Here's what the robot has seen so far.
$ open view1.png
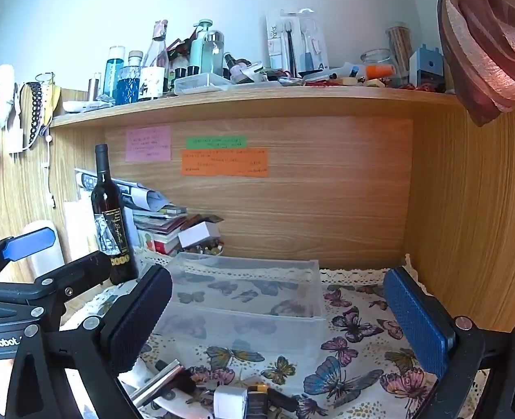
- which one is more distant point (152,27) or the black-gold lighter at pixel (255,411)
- Point (152,27).
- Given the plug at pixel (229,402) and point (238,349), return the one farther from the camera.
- Point (238,349).
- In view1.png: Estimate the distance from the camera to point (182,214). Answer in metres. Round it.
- About 0.55 m.
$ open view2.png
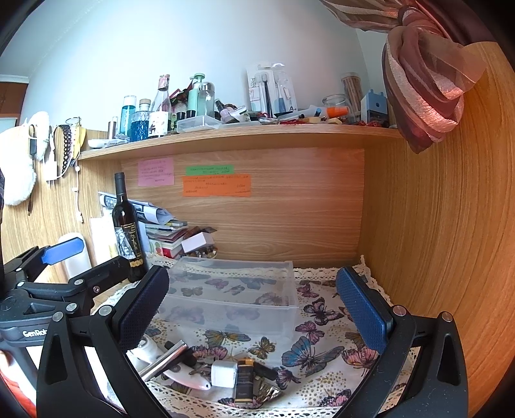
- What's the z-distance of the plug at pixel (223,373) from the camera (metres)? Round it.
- About 0.19 m.
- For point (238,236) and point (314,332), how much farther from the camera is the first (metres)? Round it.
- About 0.28 m.
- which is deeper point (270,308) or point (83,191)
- Point (83,191).
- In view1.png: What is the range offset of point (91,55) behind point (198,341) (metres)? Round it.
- About 0.23 m.
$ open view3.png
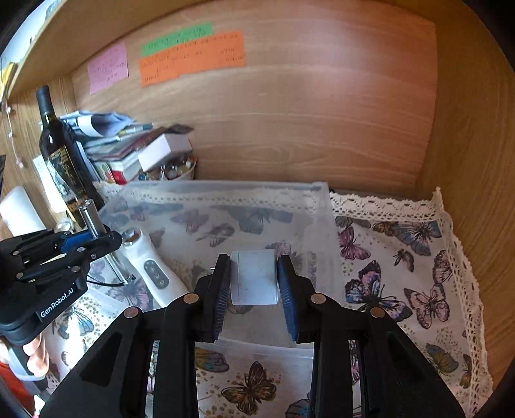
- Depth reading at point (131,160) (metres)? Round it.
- About 0.29 m.
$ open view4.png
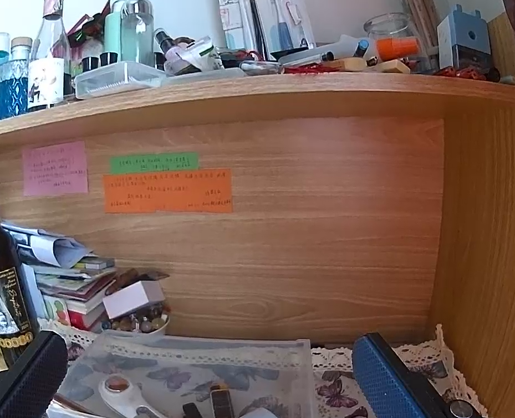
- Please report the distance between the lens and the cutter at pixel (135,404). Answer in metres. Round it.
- About 0.31 m.
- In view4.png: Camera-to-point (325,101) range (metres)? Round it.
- About 0.31 m.
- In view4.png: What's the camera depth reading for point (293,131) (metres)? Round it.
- About 0.46 m.
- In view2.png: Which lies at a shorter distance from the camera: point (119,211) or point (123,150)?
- Point (123,150).
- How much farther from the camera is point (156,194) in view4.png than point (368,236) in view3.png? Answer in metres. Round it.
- 0.28 m.
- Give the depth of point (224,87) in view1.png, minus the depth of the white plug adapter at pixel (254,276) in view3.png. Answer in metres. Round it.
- 0.19 m.
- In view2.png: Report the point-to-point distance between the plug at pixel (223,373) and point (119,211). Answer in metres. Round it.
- About 0.42 m.
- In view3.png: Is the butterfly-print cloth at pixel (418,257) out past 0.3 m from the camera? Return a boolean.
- False
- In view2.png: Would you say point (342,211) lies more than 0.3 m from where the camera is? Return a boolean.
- True
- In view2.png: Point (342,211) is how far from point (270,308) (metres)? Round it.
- About 0.35 m.
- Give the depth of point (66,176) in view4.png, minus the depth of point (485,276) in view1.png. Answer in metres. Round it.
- 0.31 m.
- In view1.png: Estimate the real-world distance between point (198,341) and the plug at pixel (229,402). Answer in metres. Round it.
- About 0.14 m.
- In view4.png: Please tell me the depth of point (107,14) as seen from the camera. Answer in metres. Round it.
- About 0.39 m.
